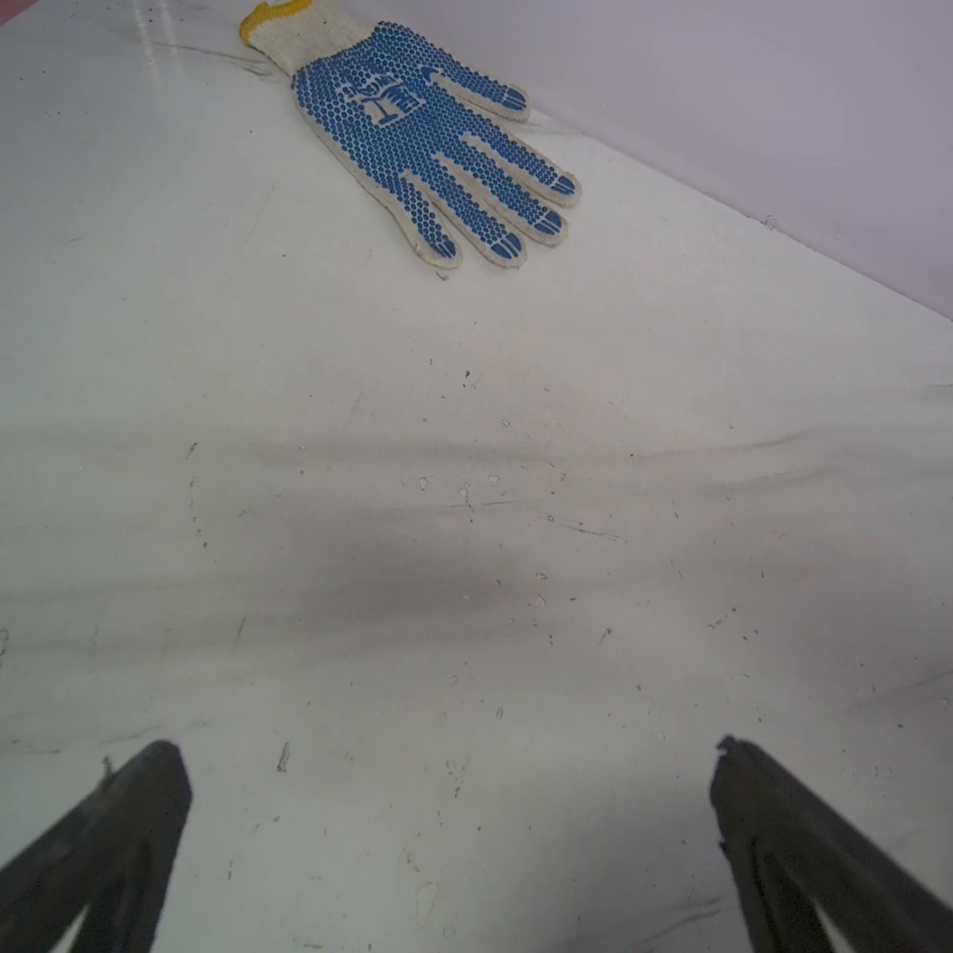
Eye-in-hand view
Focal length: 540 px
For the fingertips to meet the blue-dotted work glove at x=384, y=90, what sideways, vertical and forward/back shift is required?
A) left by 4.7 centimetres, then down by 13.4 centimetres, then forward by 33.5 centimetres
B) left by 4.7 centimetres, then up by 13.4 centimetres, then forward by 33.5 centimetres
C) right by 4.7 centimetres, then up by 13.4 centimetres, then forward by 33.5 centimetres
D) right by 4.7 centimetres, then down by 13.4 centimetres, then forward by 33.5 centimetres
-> B
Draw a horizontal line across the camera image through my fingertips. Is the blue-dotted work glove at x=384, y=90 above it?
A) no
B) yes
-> B
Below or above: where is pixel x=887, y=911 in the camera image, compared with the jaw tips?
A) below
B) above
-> A
